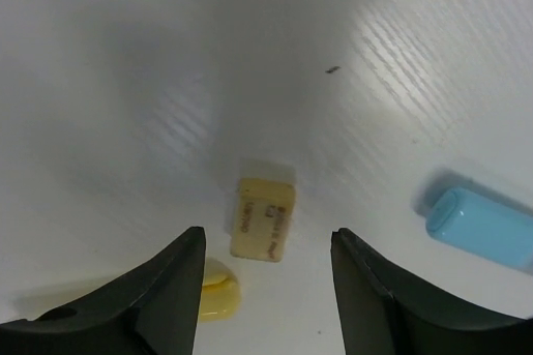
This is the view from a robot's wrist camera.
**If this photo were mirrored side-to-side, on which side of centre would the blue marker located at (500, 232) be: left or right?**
left

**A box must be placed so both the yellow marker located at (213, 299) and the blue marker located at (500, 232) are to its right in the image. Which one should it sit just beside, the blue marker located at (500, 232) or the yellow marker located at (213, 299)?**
the yellow marker

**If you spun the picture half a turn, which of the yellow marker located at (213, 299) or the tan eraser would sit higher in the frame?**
the yellow marker

